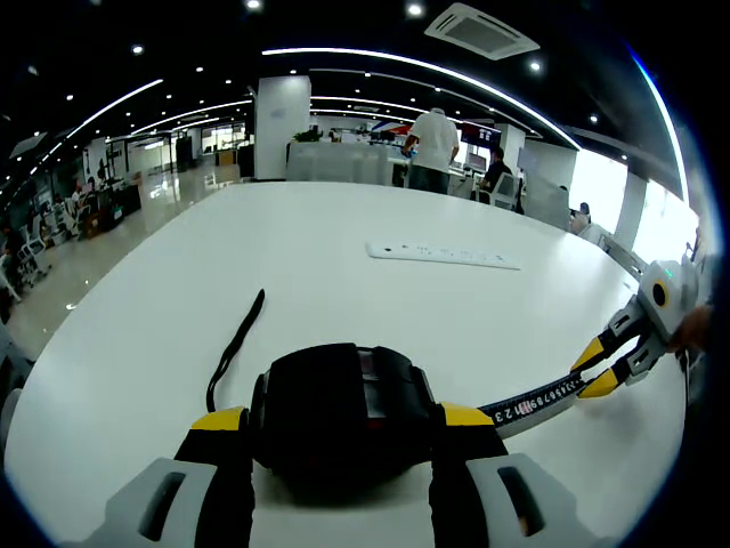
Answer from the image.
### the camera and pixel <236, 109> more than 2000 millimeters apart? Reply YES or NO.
YES

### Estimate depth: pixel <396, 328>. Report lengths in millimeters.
229 millimeters

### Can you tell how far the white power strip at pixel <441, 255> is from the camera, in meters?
0.380 meters

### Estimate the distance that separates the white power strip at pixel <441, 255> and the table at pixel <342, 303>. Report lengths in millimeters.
215 millimeters

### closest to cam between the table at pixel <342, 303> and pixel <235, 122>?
the table at pixel <342, 303>

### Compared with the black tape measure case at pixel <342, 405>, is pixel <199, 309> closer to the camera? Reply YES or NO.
NO

